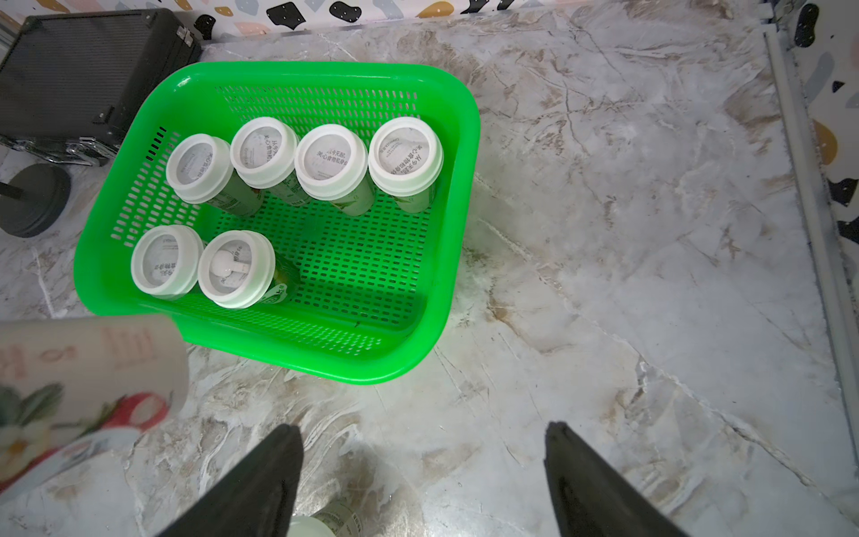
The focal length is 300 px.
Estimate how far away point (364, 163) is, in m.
0.289
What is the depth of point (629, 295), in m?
0.290
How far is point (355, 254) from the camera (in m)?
0.346
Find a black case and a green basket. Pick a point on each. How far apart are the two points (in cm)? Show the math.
Black case: pixel (85, 64), depth ≈ 44.0 cm
Green basket: pixel (359, 325), depth ≈ 32.3 cm
Offset across the image ≈ 54.3 cm
Depth offset = 44.0 − 32.3 = 11.7 cm
Straight-line distance = √(offset across the image² + depth offset²) = √(54.3² + 11.7²) = 55.5 cm
